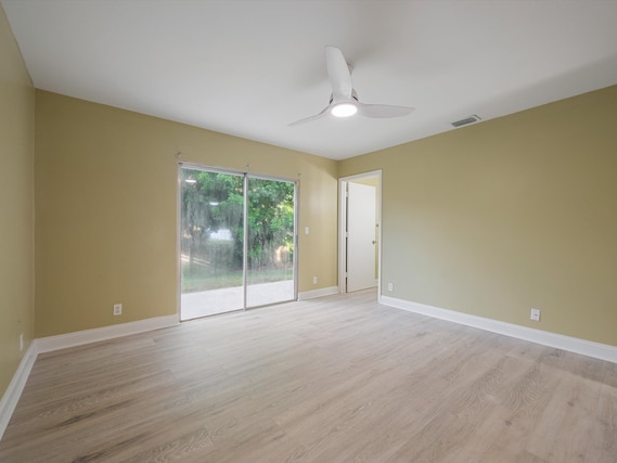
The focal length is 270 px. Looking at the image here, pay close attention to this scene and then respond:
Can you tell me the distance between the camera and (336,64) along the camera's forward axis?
1839mm

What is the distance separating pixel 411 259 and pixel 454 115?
2.05m

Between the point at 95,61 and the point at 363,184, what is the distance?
14.7 feet

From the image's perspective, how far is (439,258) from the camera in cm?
379

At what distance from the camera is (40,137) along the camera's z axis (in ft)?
8.80

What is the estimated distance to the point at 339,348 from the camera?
9.20ft

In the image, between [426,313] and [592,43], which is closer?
[592,43]

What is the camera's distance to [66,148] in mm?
2805

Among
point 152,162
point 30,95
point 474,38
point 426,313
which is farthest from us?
point 426,313

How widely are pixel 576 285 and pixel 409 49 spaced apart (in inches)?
111

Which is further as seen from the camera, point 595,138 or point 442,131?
point 442,131

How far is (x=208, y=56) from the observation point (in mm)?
2152

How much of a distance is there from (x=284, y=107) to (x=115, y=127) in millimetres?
1931

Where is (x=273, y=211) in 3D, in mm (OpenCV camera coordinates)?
(-566, -322, 4444)

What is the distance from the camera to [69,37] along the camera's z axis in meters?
1.96

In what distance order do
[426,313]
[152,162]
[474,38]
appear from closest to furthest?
[474,38]
[152,162]
[426,313]

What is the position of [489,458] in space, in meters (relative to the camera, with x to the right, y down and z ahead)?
(0.99, 1.23, 1.45)

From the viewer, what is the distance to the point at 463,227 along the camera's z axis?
3.54 m

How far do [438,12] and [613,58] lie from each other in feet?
5.36

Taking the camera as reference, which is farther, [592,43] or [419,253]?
[419,253]

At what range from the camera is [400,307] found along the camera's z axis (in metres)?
4.24

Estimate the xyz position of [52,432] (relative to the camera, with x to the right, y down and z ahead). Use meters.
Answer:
(-1.54, 1.21, 1.64)

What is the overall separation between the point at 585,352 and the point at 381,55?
3.42m
